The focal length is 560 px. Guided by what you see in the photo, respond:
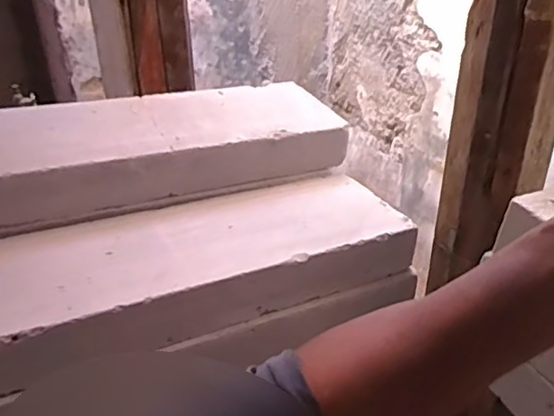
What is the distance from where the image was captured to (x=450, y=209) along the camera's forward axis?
0.712m

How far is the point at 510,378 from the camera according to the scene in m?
0.589

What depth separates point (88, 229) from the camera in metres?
0.732

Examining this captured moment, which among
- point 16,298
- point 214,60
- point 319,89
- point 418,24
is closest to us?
point 16,298

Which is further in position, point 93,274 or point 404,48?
point 404,48

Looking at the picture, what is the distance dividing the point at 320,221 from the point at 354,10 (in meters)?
1.866

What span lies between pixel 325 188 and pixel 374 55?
168.2cm

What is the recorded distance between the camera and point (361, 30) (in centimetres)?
238.6

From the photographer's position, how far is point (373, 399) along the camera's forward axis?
329mm

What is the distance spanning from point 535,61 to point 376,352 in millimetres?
391

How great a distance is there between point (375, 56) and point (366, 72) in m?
0.099

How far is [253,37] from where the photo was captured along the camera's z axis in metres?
2.446

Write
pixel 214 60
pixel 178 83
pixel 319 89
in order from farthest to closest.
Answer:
pixel 319 89, pixel 214 60, pixel 178 83

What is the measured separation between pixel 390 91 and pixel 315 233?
1.744m

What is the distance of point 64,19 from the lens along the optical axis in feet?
6.934

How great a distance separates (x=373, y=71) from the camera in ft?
7.919

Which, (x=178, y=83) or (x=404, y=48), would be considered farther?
(x=404, y=48)

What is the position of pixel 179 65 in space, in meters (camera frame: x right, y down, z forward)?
(-0.199, -0.295, 1.179)

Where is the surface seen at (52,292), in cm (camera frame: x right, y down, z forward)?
(-23.7, 9.0, 61.1)

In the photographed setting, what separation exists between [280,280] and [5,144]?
1.262 feet

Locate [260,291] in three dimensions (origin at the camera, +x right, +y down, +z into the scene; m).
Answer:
(-0.018, 0.101, 0.673)

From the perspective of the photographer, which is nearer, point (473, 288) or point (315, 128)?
point (473, 288)

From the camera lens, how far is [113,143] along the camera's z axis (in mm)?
762
